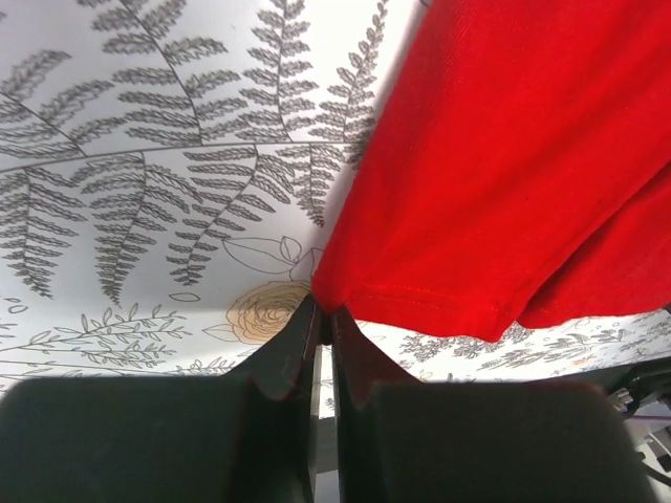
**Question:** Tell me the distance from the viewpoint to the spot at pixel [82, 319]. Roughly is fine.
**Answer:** 13 centimetres

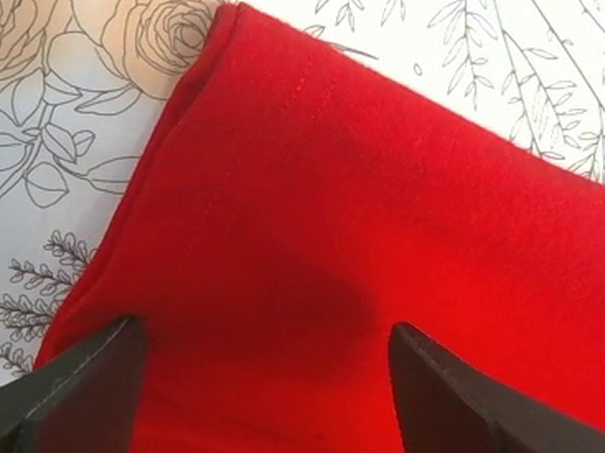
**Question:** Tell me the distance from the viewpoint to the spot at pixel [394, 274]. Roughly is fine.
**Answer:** 15 centimetres

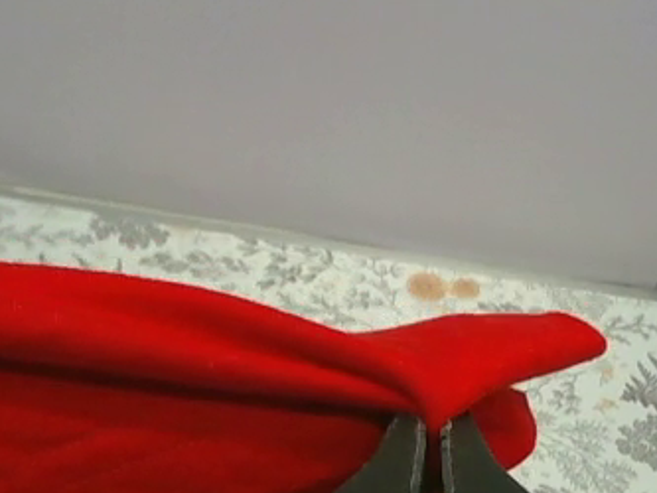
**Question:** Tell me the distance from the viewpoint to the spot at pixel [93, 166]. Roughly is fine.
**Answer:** 85 centimetres

